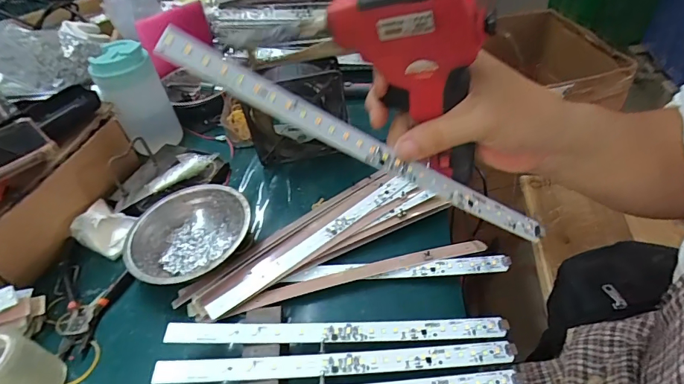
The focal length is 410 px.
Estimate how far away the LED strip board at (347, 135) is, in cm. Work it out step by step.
Endpoints: (160, 37), (534, 240)
True span: about 27.3 cm
Apparent span = sqrt((534 - 160)^2 + (240 - 37)^2) = 426 px
Distance from the camera = focal length * true span / apparent span = 410 * 27.3 / 426 = 26.3 cm
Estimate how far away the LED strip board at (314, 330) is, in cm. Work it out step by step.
Endpoints: (163, 334), (509, 328)
True span: about 29.3 cm
Apparent span = sqrt((509 - 163)^2 + (334 - 328)^2) = 346 px
Distance from the camera = focal length * true span / apparent span = 410 * 29.3 / 346 = 34.7 cm
